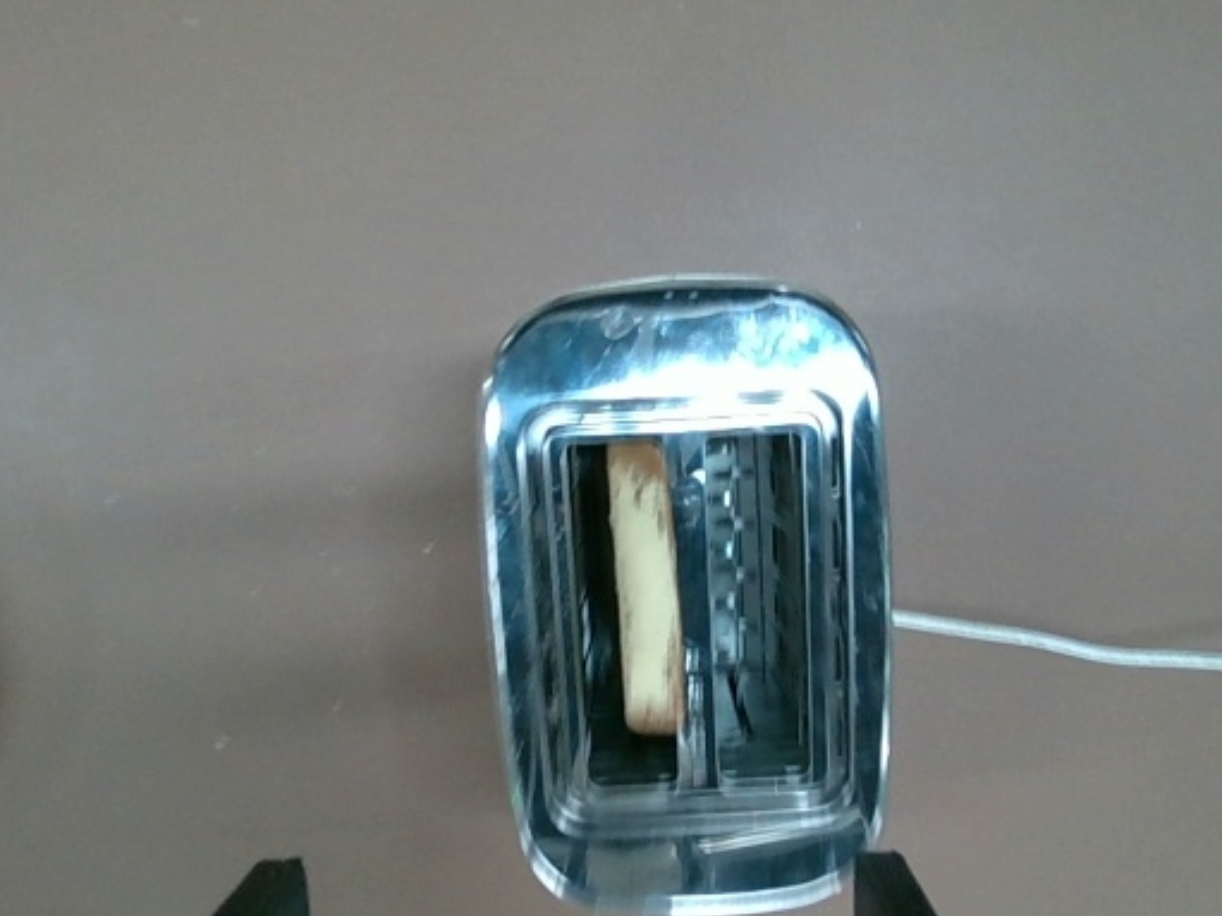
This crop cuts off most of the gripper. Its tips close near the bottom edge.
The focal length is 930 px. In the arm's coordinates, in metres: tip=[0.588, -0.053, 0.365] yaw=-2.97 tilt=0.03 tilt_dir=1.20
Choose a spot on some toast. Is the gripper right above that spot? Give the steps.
Toast: pixel (644, 587)
Where the gripper would land: (619, 619)
Gap right in the picture ≈ 0.009 m
Gap up in the picture ≈ 0.014 m
Picture right, in the arm's axes = (cos(yaw), sin(yaw)) = (cos(-2.97), sin(-2.97)) = (-0.985, -0.171)
Picture up, in the arm's axes = (-sin(yaw), cos(yaw)) = (0.171, -0.985)
Move = gap right · picture right + gap up · picture up = 0.009 · (-0.985, -0.171) + 0.014 · (0.171, -0.985) = (-0.006, -0.015) m
Goal = tip + move = (0.588, -0.053) + (-0.006, -0.015) = (0.582, -0.068) m
Length of the move = √((-0.006)² + (-0.015)²) = 0.016 m
Lined up (within 0.02 m)? 0.016 < 0.02, so yes
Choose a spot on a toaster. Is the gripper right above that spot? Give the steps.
Toaster: pixel (680, 795)
Where the gripper would land: (619, 619)
Gap right in the picture ≈ 0.023 m
Gap up in the picture ≈ -0.072 m
Picture right, in the arm's axes = (cos(yaw), sin(yaw)) = (cos(-2.97), sin(-2.97)) = (-0.985, -0.171)
Picture up, in the arm's axes = (-sin(yaw), cos(yaw)) = (0.171, -0.985)
Move = gap right · picture right + gap up · picture up = 0.023 · (-0.985, -0.171) + (-0.072) · (0.171, -0.985) = (-0.035, 0.067) m
Goal = tip + move = (0.588, -0.053) + (-0.035, 0.067) = (0.553, 0.014) m
Length of the move = √((-0.035)² + 0.067²) = 0.076 m
Lined up (within 0.02 m)? 0.076 ≥ 0.02, so no
